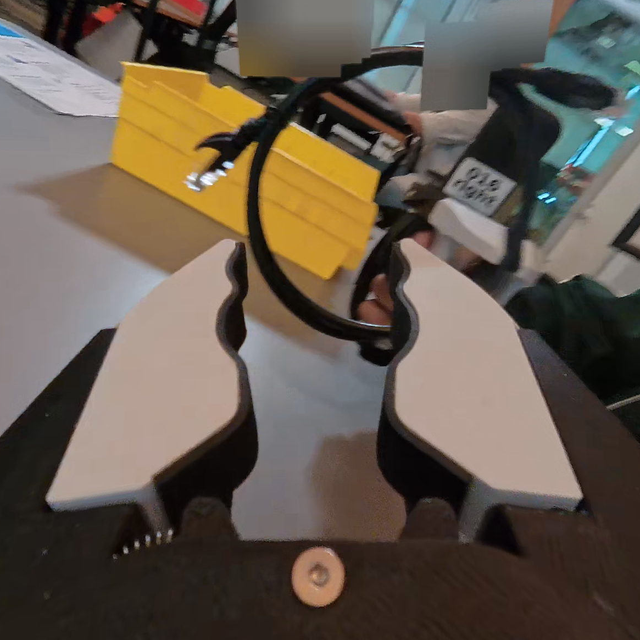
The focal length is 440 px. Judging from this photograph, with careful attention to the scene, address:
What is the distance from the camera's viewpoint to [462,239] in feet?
0.658

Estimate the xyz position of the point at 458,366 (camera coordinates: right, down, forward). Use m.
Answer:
(0.026, 0.008, 0.083)

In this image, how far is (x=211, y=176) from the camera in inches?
7.01

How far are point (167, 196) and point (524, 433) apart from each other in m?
0.461

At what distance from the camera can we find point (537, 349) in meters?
0.087

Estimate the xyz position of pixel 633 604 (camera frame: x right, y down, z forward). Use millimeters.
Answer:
(36, 32, 54)

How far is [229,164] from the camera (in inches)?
6.82

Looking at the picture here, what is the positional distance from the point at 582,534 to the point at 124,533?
0.060 metres

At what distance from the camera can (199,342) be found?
9.0 centimetres

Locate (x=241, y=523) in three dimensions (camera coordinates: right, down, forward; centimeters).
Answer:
(-3.6, 9.3, 22.1)

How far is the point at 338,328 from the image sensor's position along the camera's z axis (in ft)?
0.617

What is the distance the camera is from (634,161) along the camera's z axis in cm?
329.2

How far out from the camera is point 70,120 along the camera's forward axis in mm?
498

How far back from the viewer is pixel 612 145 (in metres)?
4.397

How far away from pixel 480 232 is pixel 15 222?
30.9 centimetres
